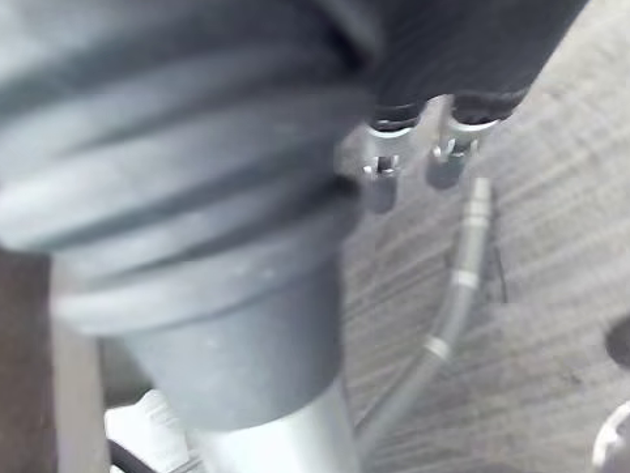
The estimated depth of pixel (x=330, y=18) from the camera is 6.6 cm.
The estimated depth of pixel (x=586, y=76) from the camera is 50.2 cm.
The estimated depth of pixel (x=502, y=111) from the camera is 17.5 cm.
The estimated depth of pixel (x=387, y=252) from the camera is 63.5 cm.
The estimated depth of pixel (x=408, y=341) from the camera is 60.3 cm.
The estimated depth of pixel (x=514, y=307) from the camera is 52.5 cm.
